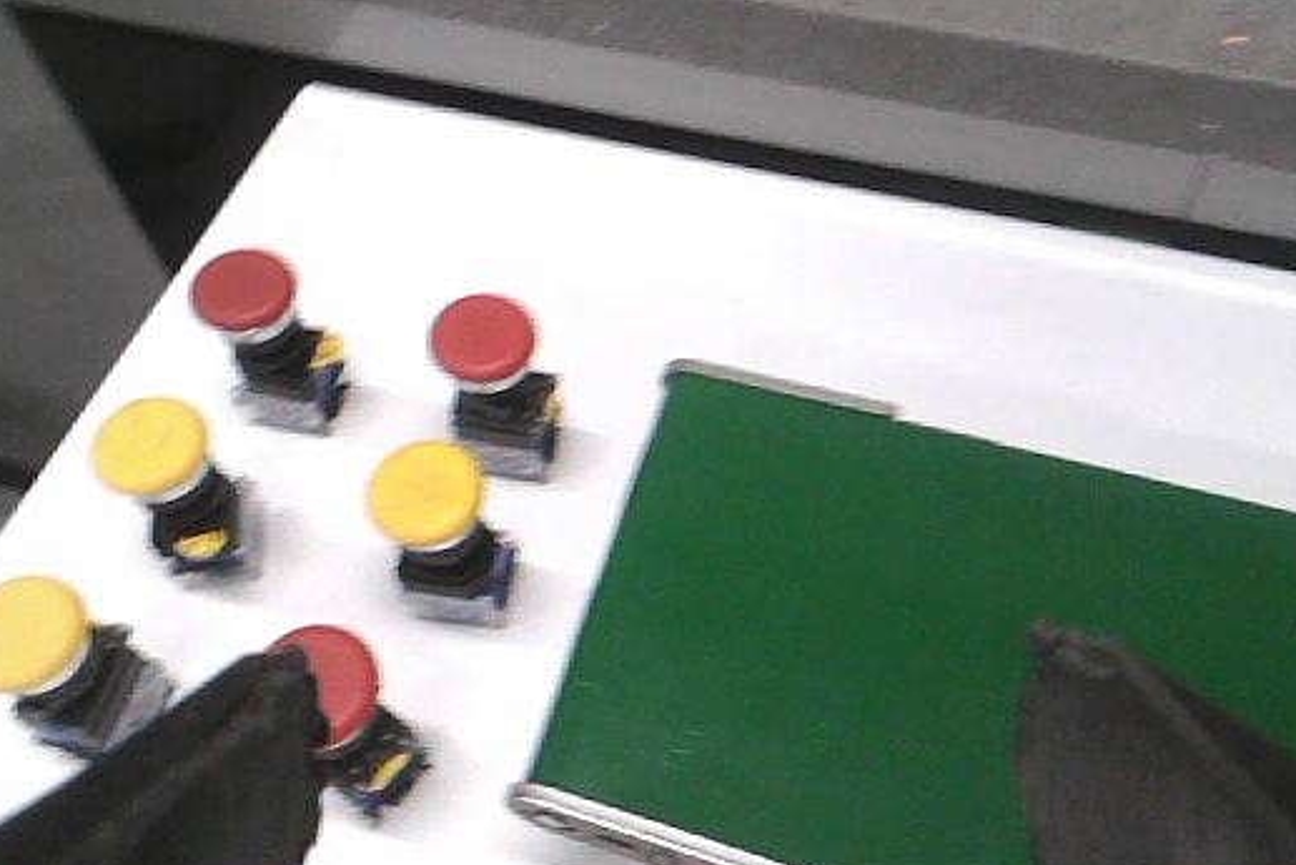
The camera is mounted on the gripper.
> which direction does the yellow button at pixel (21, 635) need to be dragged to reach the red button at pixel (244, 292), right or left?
right
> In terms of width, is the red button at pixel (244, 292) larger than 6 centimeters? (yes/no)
No
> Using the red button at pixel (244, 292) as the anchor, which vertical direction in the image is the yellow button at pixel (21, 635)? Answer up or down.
down
